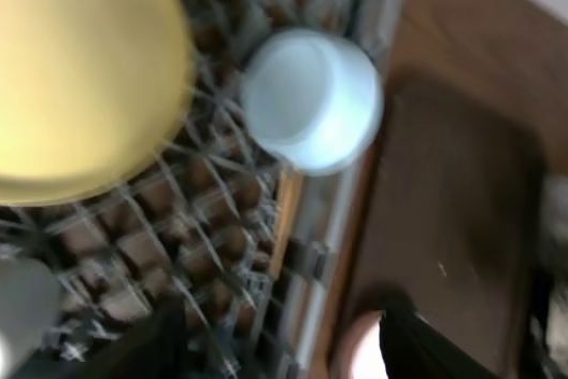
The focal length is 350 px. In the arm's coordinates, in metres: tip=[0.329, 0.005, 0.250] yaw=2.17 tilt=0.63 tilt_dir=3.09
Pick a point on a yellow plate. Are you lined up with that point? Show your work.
Yellow plate: pixel (66, 70)
Spot straight below the gripper: (175, 236)
Error right in the image ≈ -0.079 m
Error up in the image ≈ 0.113 m
Image right, in the arm's axes = (cos(yaw), sin(yaw)) = (cos(2.17), sin(2.17)) = (-0.564, 0.826)
Image up, in the arm's axes = (-sin(yaw), cos(yaw)) = (-0.826, -0.564)
Move = error right × image right + error up × image up = -0.079 × (-0.564, 0.826) + 0.113 × (-0.826, -0.564) = (-0.049, -0.129) m
Target = tip + move = (0.329, 0.005) + (-0.049, -0.129) = (0.280, -0.124) m
Distance to move = √((-0.049)² + (-0.129)²) = 0.138 m
Lined up (within 0.02 m)? 0.138 ≥ 0.02, so no
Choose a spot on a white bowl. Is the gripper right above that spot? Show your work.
White bowl: pixel (312, 92)
Spot straight below the gripper: (175, 236)
Error right in the image ≈ 0.084 m
Error up in the image ≈ 0.116 m
Image right, in the arm's axes = (cos(yaw), sin(yaw)) = (cos(2.17), sin(2.17)) = (-0.564, 0.826)
Image up, in the arm's axes = (-sin(yaw), cos(yaw)) = (-0.826, -0.564)
Move = error right × image right + error up × image up = 0.084 × (-0.564, 0.826) + 0.116 × (-0.826, -0.564) = (-0.143, 0.004) m
Target = tip + move = (0.329, 0.005) + (-0.143, 0.004) = (0.186, 0.009) m
Distance to move = √((-0.143)² + 0.004²) = 0.143 m
Lined up (within 0.02 m)? 0.143 ≥ 0.02, so no
